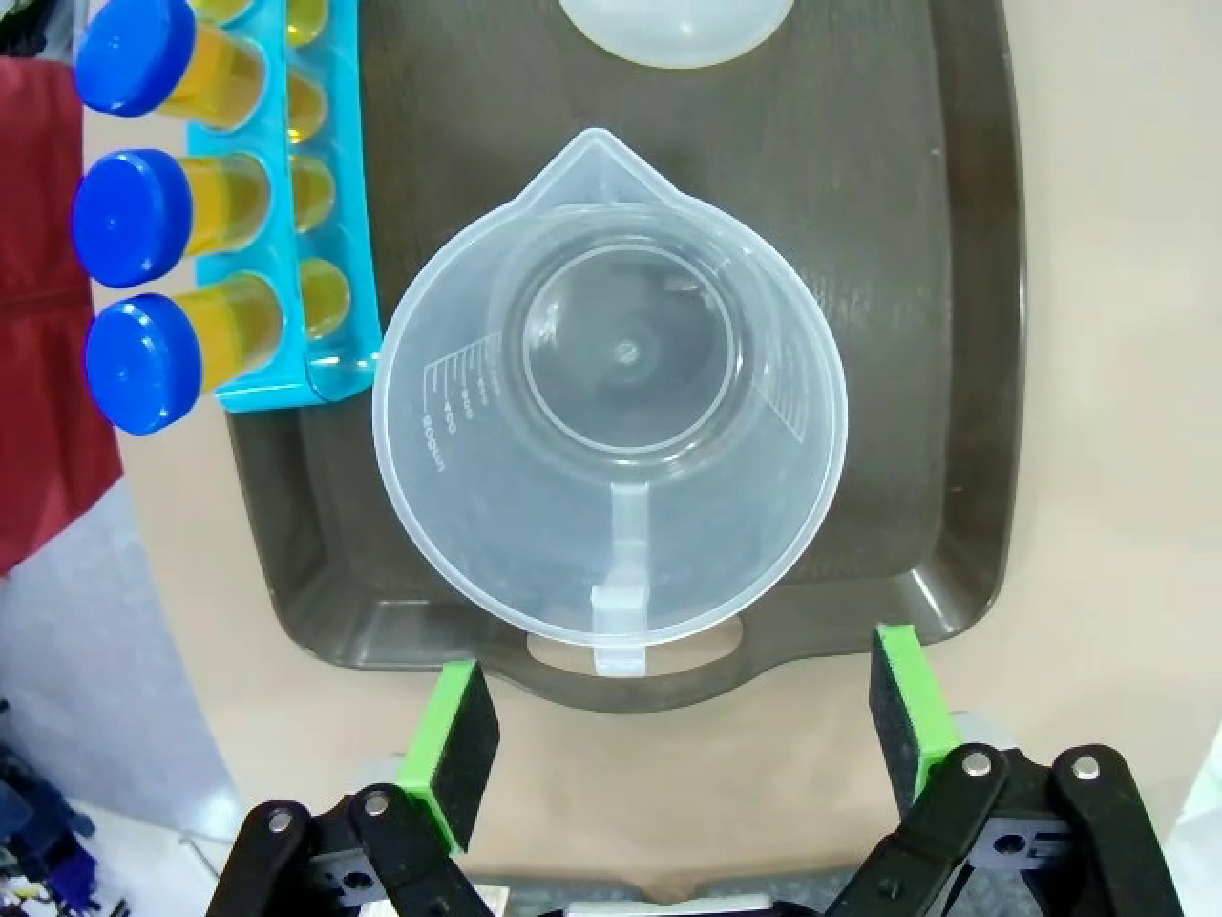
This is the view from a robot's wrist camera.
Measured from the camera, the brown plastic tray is 0.21 m away.
